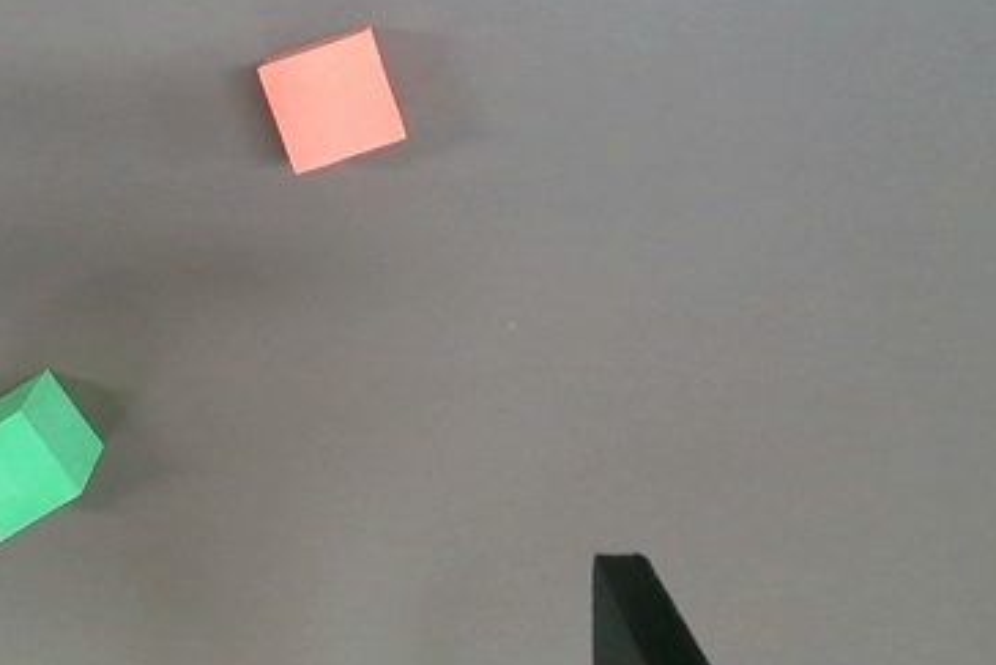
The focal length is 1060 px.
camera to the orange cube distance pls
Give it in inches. 21.7 in
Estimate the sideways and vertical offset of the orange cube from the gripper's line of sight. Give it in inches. Right: 0.1 in, up: 2.6 in
